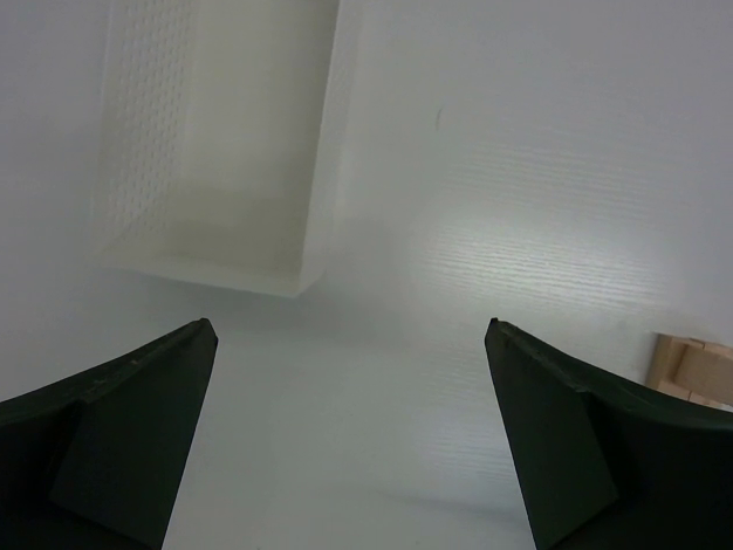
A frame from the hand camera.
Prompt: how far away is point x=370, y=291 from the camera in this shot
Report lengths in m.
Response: 0.345 m

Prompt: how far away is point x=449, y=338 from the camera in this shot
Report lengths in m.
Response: 0.347 m

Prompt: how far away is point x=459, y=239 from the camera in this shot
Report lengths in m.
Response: 0.340 m

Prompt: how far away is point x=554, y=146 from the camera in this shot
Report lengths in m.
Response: 0.332 m

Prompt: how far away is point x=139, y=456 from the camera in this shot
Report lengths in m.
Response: 0.104 m

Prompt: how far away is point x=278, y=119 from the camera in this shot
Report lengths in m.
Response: 0.334 m

